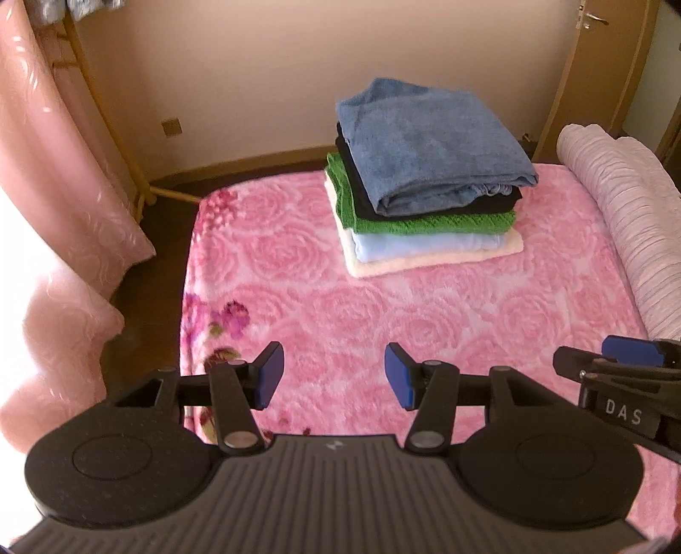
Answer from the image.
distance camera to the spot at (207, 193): 147 centimeters
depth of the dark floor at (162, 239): 123 centimeters
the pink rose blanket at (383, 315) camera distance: 49 centimeters
